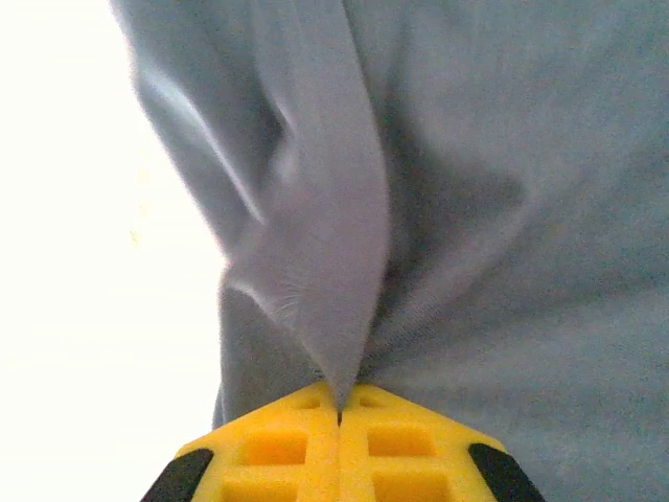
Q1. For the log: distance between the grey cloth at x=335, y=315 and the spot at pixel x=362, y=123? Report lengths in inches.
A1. 2.3 inches

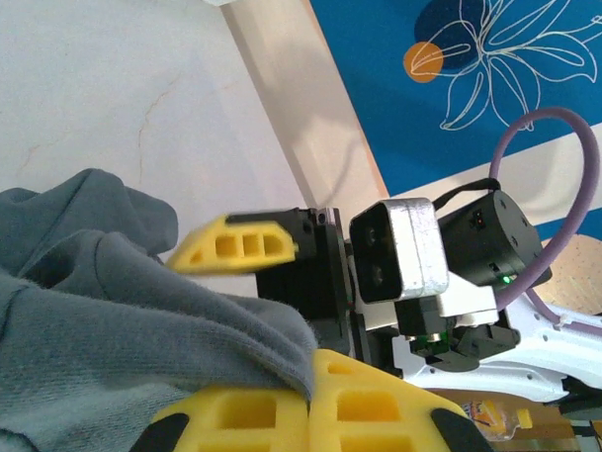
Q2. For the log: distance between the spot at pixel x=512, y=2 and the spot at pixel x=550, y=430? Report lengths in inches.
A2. 28.9 inches

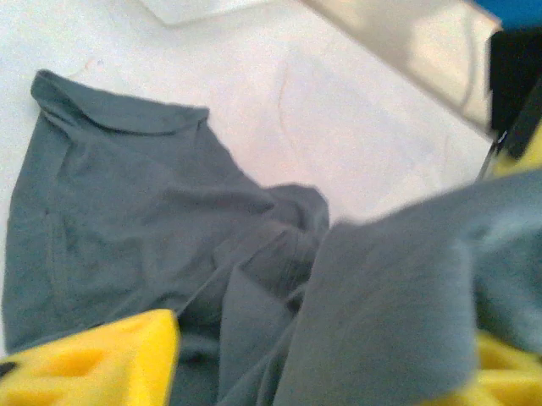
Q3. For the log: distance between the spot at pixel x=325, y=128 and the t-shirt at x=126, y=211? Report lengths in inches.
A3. 11.3 inches

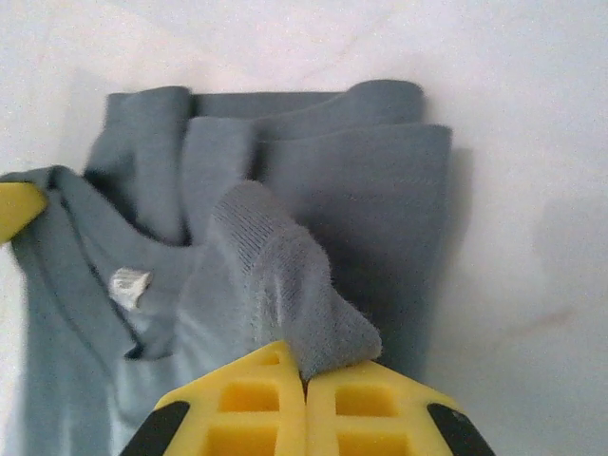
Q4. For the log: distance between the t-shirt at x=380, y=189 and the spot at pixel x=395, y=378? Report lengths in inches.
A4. 2.5 inches

